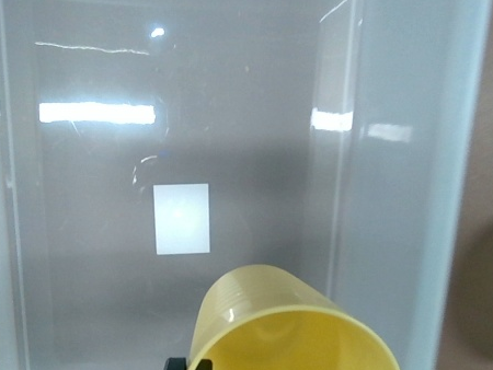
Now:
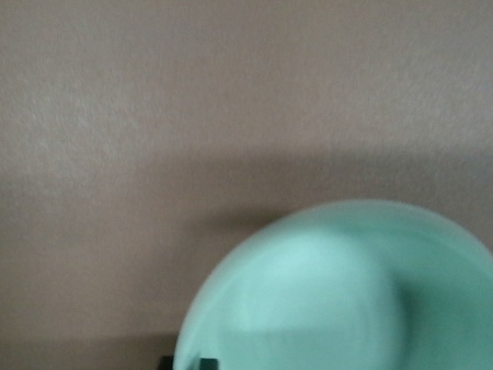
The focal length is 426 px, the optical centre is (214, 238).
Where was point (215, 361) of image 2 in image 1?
on the gripper
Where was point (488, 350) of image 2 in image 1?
out of view
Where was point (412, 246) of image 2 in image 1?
out of view
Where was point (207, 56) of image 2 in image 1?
out of view
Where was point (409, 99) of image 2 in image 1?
out of view
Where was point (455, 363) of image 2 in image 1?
out of view
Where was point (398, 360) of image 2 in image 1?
out of view
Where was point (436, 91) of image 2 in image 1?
out of view
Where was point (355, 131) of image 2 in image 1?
out of view
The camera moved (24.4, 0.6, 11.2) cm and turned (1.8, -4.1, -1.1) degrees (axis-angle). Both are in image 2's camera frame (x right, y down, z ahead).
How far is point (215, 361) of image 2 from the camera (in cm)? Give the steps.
Match in image 1: it moves with the camera, so can't triangulate
Estimated depth ≈ 15.7 cm
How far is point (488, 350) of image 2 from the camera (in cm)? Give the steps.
Match in image 1: out of view, so can't triangulate
Estimated depth ≈ 15.7 cm
